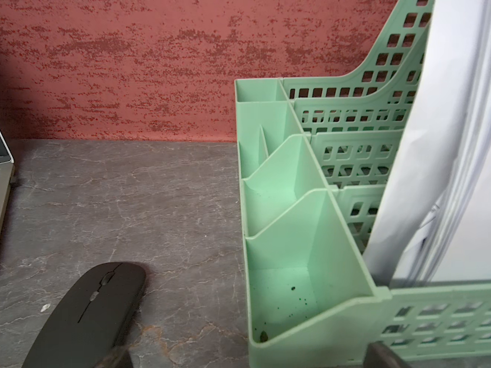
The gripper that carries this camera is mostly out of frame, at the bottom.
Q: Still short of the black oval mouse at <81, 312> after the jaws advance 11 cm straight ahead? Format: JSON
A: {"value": false}
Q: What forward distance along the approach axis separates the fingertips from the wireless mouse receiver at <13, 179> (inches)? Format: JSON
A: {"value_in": 10.5}
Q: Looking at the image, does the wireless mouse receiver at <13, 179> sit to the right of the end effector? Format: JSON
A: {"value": false}
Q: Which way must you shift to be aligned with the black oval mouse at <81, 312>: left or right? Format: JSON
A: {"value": "left"}
